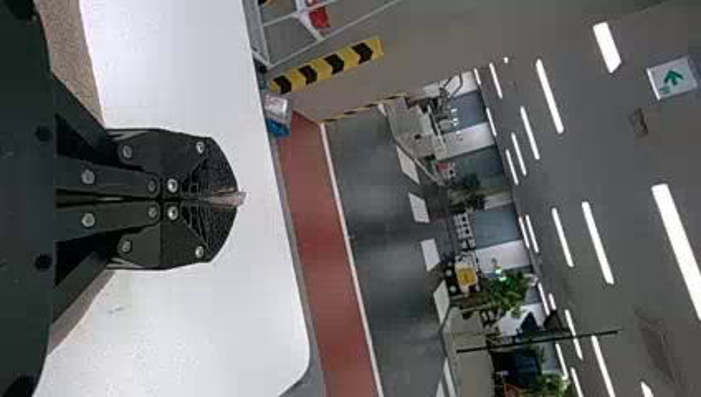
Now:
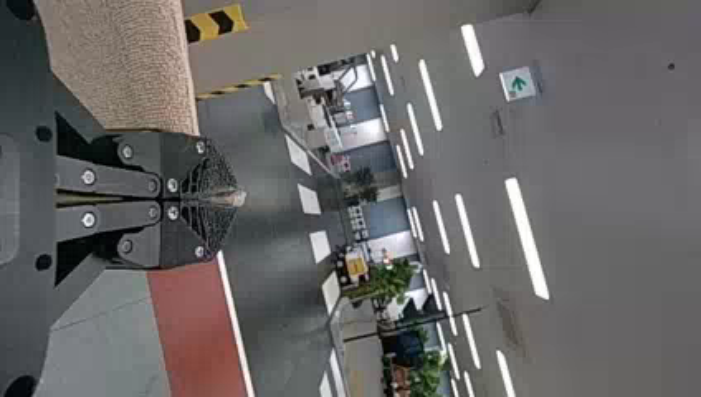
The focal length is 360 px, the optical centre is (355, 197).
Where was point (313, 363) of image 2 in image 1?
[429, 369]
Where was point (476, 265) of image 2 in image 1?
[610, 280]
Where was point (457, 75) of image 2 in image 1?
[584, 72]
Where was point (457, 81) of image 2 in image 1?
[584, 80]
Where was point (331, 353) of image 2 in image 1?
[444, 362]
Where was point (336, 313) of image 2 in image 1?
[447, 323]
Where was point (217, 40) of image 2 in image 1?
[356, 68]
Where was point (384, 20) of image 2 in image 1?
[512, 30]
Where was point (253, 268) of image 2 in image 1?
[376, 273]
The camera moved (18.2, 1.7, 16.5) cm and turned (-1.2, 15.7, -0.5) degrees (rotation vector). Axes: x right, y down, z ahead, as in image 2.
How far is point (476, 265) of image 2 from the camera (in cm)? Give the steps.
Same point in image 1: (610, 280)
Lens distortion: small
Without the rotation = (610, 280) rotated by (1.2, -15.7, 0.5) degrees = (482, 263)
Disparity in x = 482 - 476 = 6 px, too small to triangulate
Estimated depth ≈ 597.9 cm
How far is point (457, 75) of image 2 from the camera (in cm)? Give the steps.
Same point in image 1: (584, 72)
Lens distortion: small
Without the rotation = (584, 72) rotated by (1.2, -15.7, 0.5) degrees = (465, 80)
Disparity in x = 465 - 457 = 8 px, too small to triangulate
Estimated depth ≈ 466.9 cm
